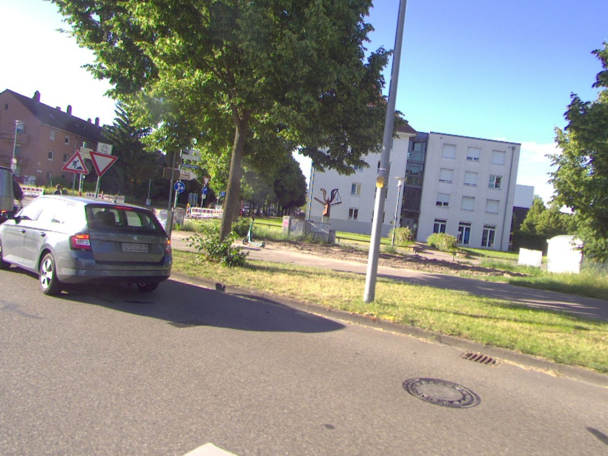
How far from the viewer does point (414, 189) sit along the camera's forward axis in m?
48.3

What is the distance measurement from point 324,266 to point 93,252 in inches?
330

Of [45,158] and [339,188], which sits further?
[45,158]

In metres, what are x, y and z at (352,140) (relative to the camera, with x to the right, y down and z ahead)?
(1.19, -2.04, 10.38)

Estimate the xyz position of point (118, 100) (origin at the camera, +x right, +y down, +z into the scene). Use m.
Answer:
(-5.02, -3.34, 12.38)

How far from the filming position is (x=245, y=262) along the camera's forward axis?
39.5ft

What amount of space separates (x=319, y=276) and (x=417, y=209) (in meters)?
39.3

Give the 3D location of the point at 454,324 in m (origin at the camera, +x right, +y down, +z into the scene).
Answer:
(2.45, 1.52, 6.78)

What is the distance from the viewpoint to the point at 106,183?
2775 inches

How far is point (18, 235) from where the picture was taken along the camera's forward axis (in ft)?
24.7

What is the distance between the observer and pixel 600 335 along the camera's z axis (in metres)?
6.70

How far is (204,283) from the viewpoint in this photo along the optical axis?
8947 millimetres

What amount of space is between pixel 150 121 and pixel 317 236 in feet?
42.7

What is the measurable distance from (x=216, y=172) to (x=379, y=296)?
14.8m

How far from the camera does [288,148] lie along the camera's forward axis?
15.6 meters

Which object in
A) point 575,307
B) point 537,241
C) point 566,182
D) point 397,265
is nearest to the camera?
point 575,307

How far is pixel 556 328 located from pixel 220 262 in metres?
8.07

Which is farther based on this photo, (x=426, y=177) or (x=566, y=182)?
(x=426, y=177)

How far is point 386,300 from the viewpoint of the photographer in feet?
28.4

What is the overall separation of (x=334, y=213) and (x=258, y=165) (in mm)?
34023

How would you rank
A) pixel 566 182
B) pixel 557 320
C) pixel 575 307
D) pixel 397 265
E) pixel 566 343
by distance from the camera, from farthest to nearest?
pixel 397 265, pixel 566 182, pixel 575 307, pixel 557 320, pixel 566 343

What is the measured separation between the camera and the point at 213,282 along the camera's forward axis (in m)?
8.81

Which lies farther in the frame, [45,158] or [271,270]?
[45,158]
